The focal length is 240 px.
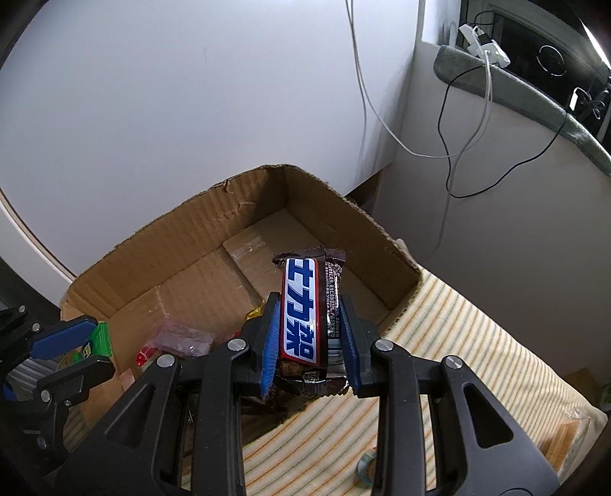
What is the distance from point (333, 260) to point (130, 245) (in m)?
0.167

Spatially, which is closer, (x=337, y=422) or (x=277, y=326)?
(x=277, y=326)

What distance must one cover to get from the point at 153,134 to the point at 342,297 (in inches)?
7.46

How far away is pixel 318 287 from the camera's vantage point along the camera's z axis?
0.114 metres

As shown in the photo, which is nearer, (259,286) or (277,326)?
(277,326)

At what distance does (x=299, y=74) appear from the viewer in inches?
8.45

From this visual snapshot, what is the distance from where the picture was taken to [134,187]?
0.537 ft

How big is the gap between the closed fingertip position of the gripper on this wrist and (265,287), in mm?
74

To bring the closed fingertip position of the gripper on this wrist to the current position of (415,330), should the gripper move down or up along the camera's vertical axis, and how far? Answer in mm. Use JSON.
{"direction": "down", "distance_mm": 39}

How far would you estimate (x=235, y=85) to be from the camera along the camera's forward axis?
0.176 metres

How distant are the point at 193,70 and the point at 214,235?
0.154 metres

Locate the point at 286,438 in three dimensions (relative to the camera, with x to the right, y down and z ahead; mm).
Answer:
(-15, 143, 124)

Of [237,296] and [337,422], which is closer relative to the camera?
[337,422]

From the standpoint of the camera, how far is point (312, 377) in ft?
0.304

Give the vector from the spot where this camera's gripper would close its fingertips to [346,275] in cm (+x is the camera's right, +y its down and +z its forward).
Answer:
(3.4, -0.6, 7.6)

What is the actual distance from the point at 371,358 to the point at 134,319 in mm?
212

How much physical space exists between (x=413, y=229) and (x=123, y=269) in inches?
24.66

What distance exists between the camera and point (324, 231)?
21.6 centimetres

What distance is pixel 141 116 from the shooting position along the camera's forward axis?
13.2 centimetres

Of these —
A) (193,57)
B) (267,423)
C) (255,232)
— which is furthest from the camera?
(255,232)

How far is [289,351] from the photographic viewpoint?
94mm

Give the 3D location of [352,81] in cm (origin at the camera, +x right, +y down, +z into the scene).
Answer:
(6.5, -22.7, 27.5)

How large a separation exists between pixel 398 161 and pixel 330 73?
340 millimetres

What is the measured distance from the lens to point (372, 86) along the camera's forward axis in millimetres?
309

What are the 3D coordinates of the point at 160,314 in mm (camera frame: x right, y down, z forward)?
(-133, 67, 176)

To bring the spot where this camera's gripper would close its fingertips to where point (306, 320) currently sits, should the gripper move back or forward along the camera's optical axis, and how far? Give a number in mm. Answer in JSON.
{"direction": "back", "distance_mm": 26}

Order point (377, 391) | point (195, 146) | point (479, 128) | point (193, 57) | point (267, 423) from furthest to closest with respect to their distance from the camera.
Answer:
point (479, 128) > point (195, 146) > point (193, 57) > point (267, 423) > point (377, 391)
